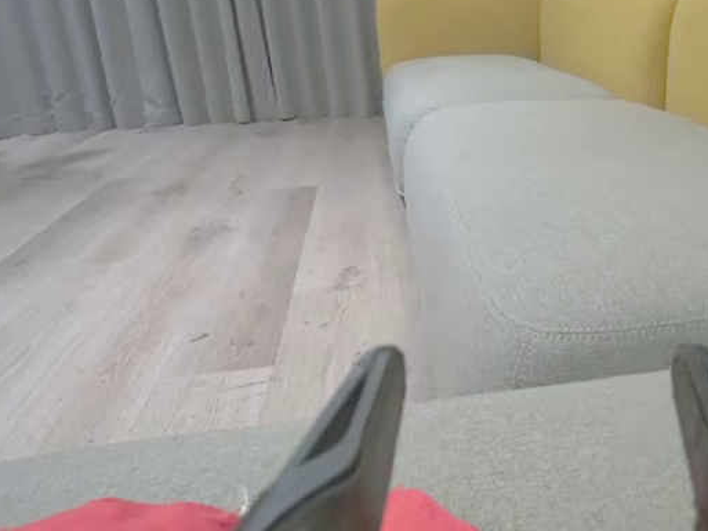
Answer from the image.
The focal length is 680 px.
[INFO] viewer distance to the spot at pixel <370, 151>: 276 cm
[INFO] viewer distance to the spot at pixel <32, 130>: 369 cm
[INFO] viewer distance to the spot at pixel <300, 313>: 140 cm
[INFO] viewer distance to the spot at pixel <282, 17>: 349 cm
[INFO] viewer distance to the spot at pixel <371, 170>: 246 cm
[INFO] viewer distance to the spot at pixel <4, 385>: 128 cm
